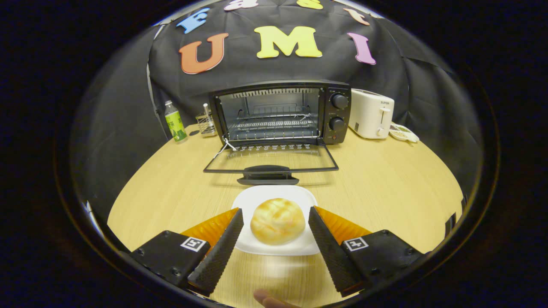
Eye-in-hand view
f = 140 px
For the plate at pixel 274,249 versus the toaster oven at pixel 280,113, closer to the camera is the plate.
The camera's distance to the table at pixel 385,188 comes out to 0.208 m.
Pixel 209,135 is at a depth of 0.477 m.
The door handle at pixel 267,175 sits 0.239 m from the camera.
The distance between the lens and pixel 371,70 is 0.512 m.
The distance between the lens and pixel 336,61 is 0.505 m.
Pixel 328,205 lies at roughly 0.201 m from the camera.
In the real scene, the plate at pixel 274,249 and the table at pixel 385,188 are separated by 0.235 m, point to point.
